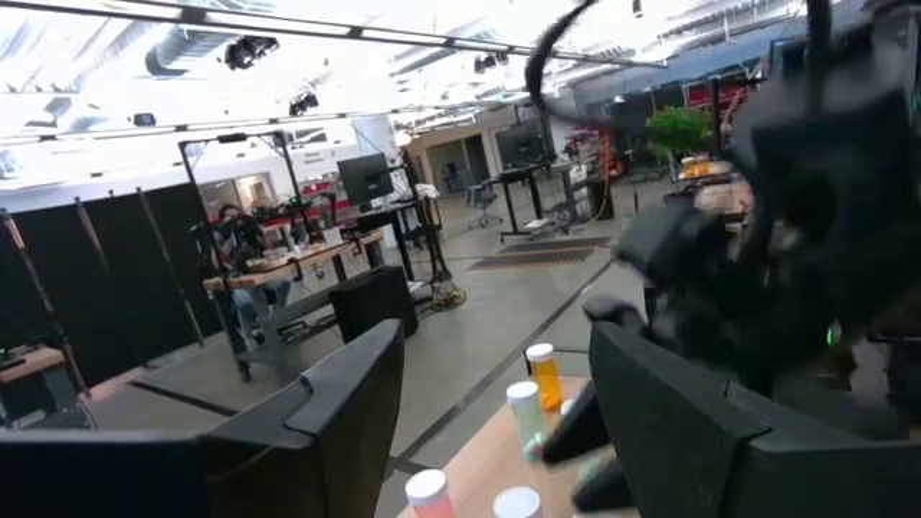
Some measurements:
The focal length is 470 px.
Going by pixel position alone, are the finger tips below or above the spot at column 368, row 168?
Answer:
The finger tips appear below the spot at column 368, row 168 in the photo.
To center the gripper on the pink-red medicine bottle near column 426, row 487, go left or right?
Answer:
Left for the pink-red medicine bottle near column 426, row 487.
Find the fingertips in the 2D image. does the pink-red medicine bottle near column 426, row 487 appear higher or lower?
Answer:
The pink-red medicine bottle near column 426, row 487 is lower in the 2D image.
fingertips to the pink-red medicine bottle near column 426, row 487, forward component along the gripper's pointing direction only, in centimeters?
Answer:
Looks like 12.7 cm.
